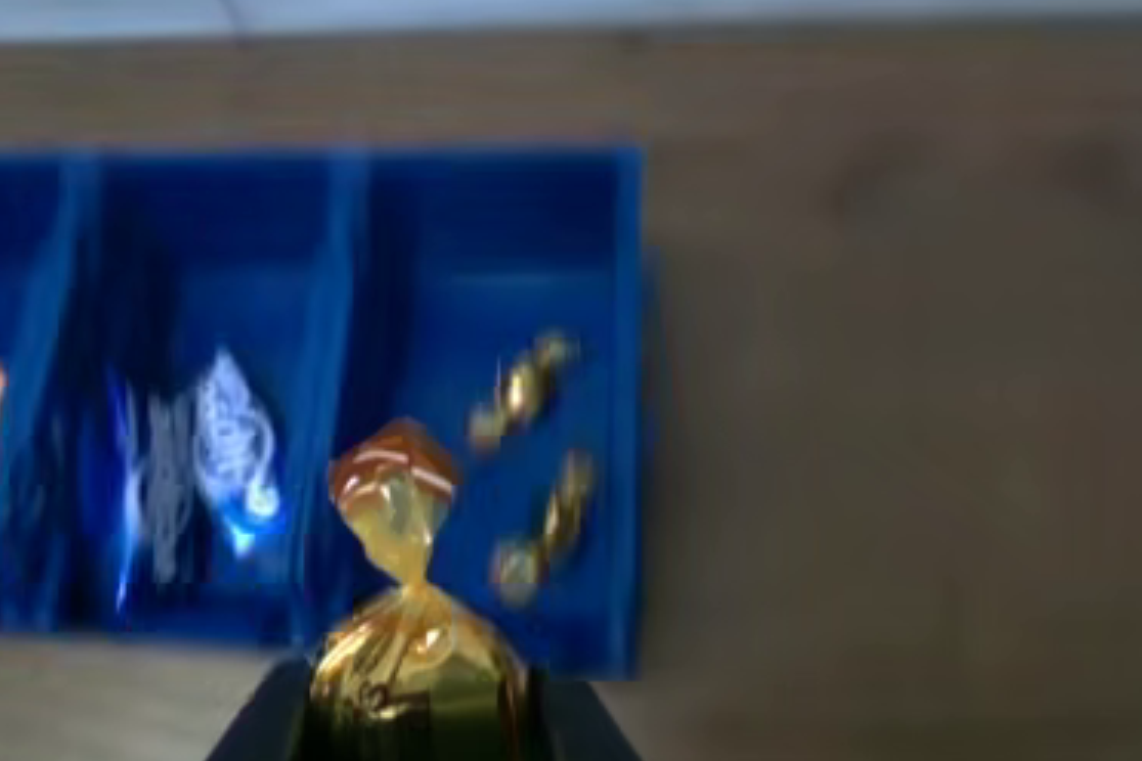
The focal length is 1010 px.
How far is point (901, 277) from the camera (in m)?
0.40
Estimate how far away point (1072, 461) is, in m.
0.36
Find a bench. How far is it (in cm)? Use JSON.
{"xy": [1005, 415], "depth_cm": 37.0}
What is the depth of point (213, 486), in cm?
36.3
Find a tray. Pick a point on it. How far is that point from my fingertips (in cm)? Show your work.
Where the fingertips would meet: pixel (449, 668), depth ≈ 9.9 cm
Tray: pixel (210, 179), depth ≈ 36.9 cm
Ahead = object depth - fingertip depth = 36.9 - 9.9 = 27.0 cm
Right of the fingertips ≈ -8.7 cm
Down from the fingertips ≈ -9.7 cm
Distance = sqrt(ahead^2 + right^2 + down^2) = sqrt(27.0^2 + (-8.7)^2 + (-9.7)^2) = 30.0 cm
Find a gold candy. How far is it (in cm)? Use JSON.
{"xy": [415, 698], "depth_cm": 8.5}
